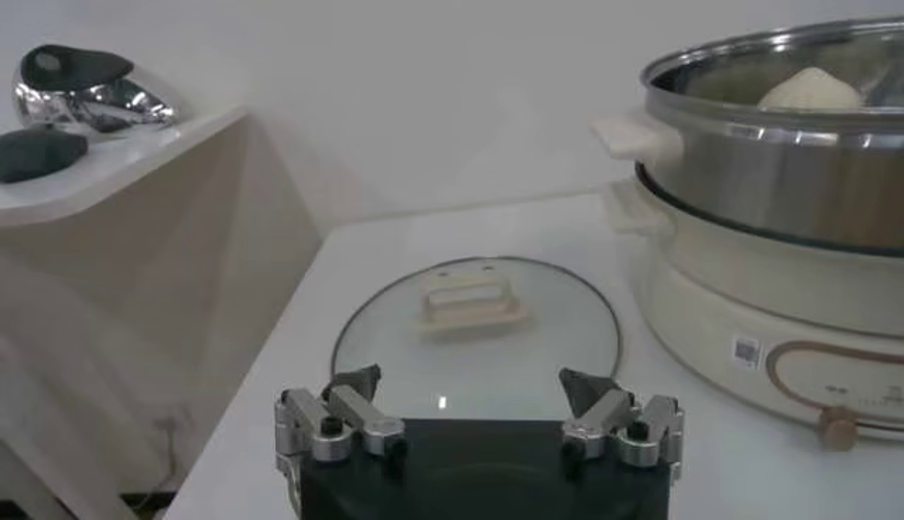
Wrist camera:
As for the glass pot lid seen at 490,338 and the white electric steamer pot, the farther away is the glass pot lid.
